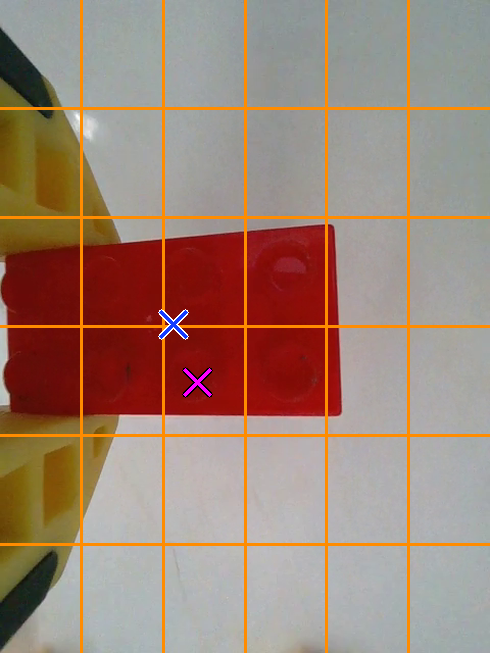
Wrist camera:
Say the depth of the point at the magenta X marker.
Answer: 6.6 cm
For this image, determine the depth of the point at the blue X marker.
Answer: 6.6 cm
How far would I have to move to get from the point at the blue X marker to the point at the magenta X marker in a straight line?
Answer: 1.0 cm
